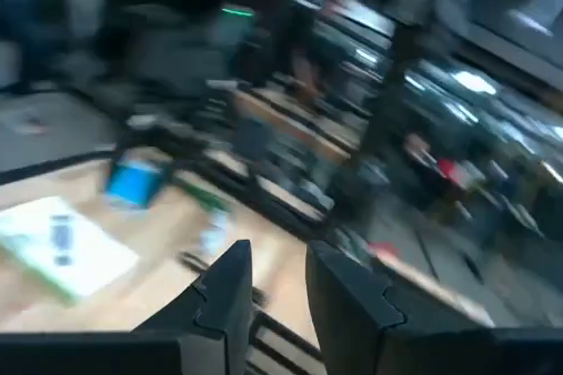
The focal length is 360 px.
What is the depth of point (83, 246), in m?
0.35
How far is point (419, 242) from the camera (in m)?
3.59
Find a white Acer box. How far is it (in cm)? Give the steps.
Location: (51, 237)
Opposite edges: (11, 208), (111, 281)
Span in the image = sqrt((111 - 11)^2 + (281 - 208)^2) = 124 px
Real span ≈ 11.9 cm
Distance from the camera = focal length * real span / span in the image = 360 * 11.9 / 124 = 34.5 cm
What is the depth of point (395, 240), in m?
3.34
